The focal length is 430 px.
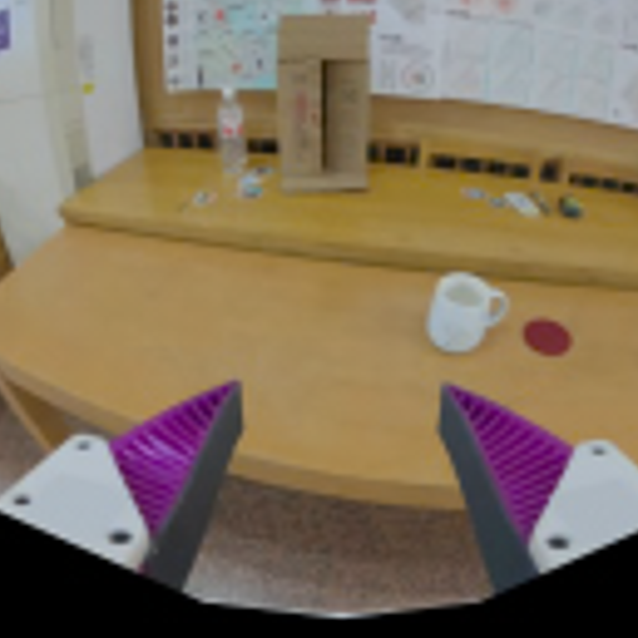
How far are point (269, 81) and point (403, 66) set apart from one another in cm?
38.6

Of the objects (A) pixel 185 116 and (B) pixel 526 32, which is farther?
(A) pixel 185 116

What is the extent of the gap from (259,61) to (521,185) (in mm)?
817

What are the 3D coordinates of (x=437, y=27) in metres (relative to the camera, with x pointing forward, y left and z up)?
(0.890, -0.303, 0.731)

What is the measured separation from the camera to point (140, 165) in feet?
3.79

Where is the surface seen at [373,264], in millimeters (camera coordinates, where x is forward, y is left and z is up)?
(832, -105, 104)

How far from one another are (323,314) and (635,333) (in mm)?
579

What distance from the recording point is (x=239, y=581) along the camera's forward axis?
102.2 cm

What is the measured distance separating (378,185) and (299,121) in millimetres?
253

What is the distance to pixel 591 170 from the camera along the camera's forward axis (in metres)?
1.03

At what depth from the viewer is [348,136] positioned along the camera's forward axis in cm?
99.9

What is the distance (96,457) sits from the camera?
0.10 metres

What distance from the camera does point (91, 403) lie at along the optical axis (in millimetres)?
568

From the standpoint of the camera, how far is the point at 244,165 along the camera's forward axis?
1132 millimetres

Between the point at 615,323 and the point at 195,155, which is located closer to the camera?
the point at 615,323

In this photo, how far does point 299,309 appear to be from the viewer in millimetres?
741

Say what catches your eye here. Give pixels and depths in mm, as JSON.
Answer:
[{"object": "cardboard box", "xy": [323, 106], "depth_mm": 963}, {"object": "white standing air conditioner", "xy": [37, 12], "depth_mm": 687}, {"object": "white cup", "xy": [462, 314], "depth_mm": 589}, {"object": "small red lid-like disc", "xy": [551, 328], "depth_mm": 676}]

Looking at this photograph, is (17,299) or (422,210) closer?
(17,299)
